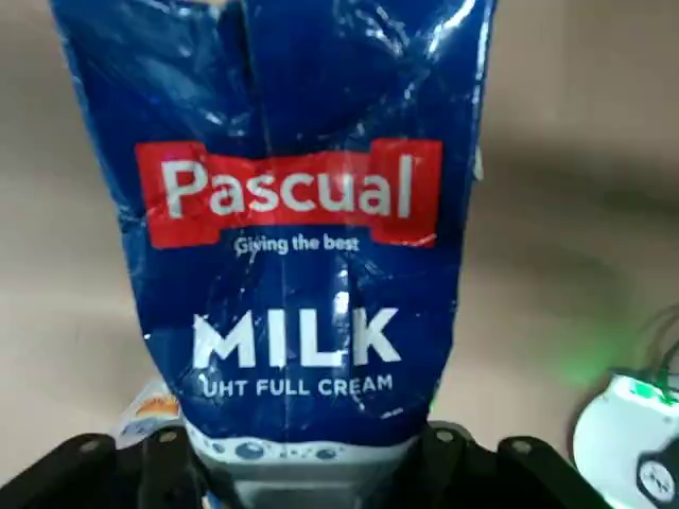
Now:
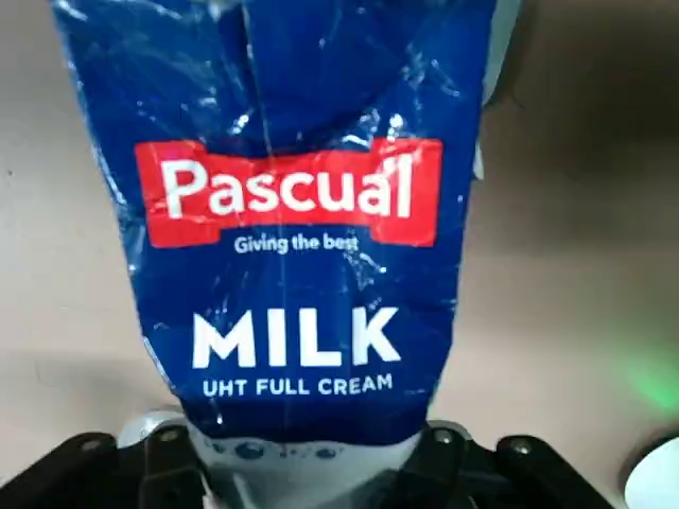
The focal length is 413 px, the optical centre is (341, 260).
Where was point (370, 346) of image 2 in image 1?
moved
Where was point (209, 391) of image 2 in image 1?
moved
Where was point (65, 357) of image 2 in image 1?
[106, 316]
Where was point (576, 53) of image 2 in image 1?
hidden
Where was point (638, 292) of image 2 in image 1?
[536, 268]
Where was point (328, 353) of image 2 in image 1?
moved
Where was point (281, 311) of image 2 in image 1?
moved
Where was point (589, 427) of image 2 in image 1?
[532, 390]
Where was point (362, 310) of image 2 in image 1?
moved
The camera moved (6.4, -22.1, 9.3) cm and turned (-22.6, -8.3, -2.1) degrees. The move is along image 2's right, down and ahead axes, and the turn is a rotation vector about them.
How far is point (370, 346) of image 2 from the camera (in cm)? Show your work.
Same point in image 1: it moved, so can't triangulate
Estimated depth ≈ 7.7 cm
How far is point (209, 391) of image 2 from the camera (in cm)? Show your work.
Same point in image 1: it moved, so can't triangulate
Estimated depth ≈ 7.8 cm
